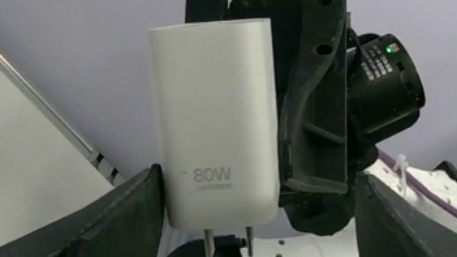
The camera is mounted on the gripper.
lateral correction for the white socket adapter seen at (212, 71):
left
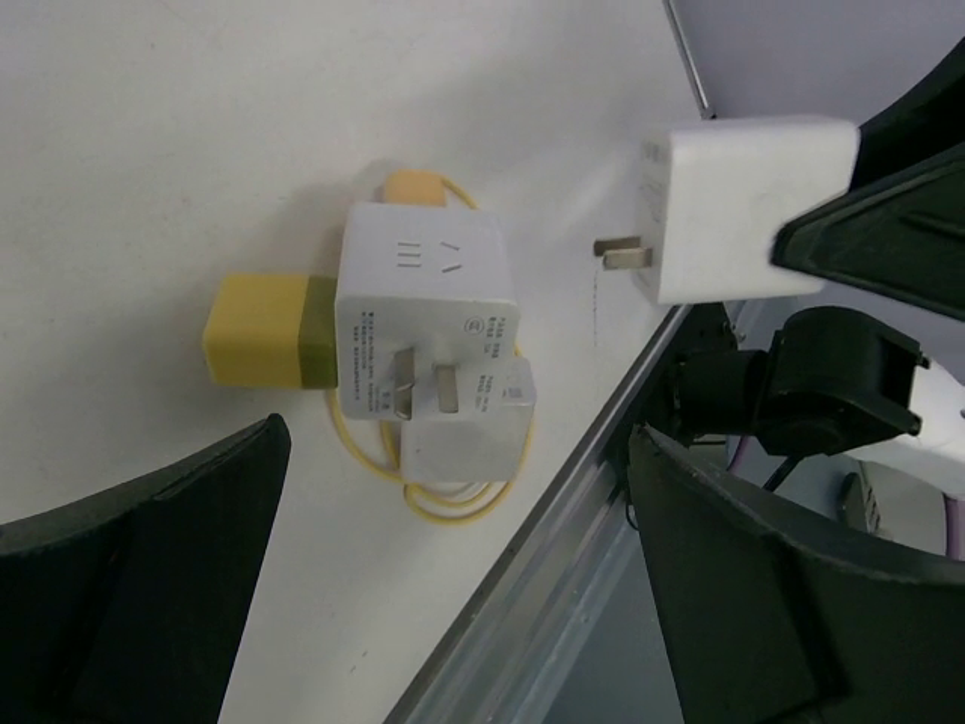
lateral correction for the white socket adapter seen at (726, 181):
right
